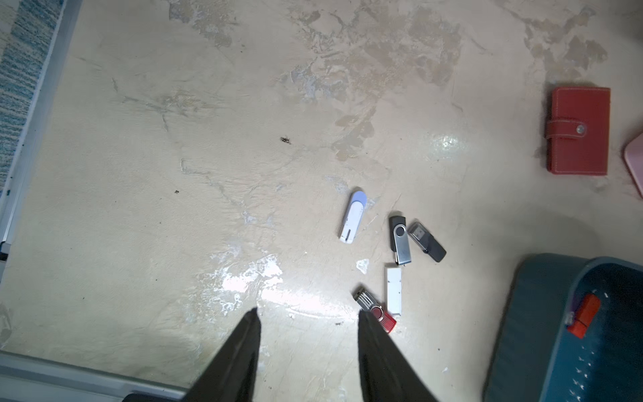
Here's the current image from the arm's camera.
### In image terms, is the red drive at x=369, y=302 left of the end effector? Answer yes or no.
No

### Compared with the jaws, is the whitish usb flash drive at x=358, y=198 on the left or the right?
Right

### how far ahead along the gripper direction is the red drive at x=369, y=302
12.4 cm

